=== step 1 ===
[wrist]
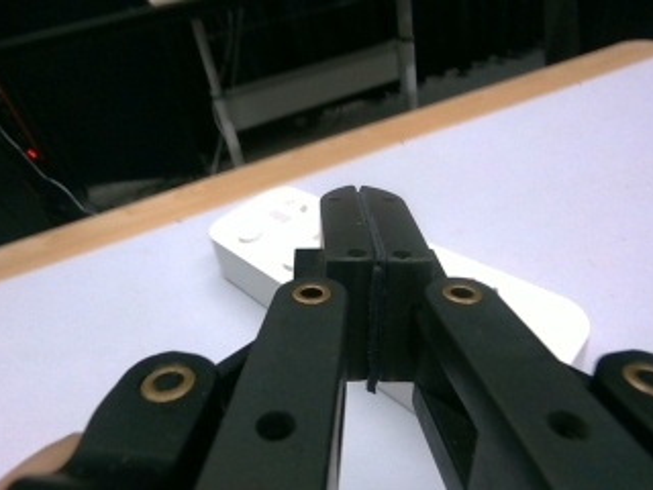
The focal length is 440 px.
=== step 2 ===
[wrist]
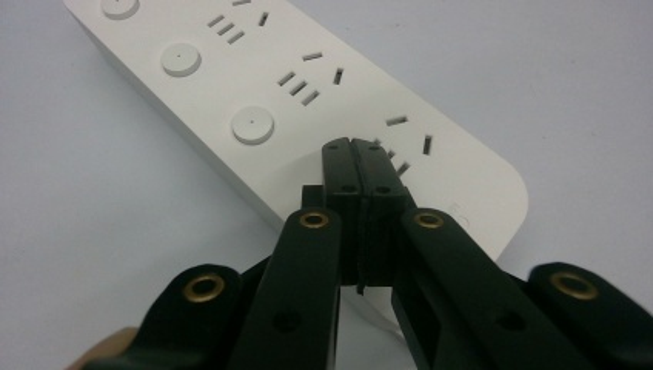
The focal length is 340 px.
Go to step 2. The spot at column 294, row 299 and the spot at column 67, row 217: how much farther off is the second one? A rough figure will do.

about 85 mm

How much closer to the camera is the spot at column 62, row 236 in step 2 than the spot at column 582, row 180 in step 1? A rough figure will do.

169 mm

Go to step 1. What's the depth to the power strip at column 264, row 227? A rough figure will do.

about 270 mm

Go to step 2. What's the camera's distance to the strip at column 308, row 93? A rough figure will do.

about 126 mm

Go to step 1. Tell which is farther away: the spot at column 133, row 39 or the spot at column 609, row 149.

the spot at column 133, row 39

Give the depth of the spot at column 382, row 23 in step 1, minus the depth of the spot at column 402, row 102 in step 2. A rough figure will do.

1985 mm

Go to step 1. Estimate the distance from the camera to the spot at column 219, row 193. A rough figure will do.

about 415 mm

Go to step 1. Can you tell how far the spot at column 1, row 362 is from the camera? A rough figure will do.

about 259 mm

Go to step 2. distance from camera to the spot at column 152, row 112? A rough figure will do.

about 160 mm

